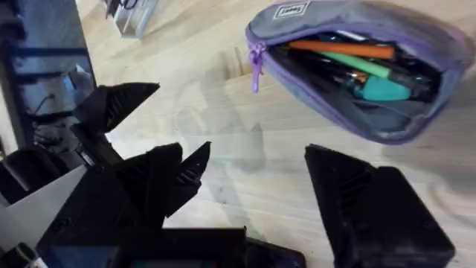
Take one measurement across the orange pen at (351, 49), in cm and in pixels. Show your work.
Actual size ≈ 10.4 cm
Endpoints: (288, 44), (394, 53)
Size in the image = √((394 − 288)² + (53 − 44)²) = 106 px
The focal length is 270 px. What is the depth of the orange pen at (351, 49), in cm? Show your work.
Distance = focal length × actual size / size in the image = 270 × 10.4 / 106 = 26.5 cm
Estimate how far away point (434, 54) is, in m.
0.19
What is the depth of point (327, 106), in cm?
25.1
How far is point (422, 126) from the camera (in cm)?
23.0
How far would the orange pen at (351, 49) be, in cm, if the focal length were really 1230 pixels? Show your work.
Distance = focal length × actual size / size in the image = 1230 × 10.4 / 106 = 120.7 cm
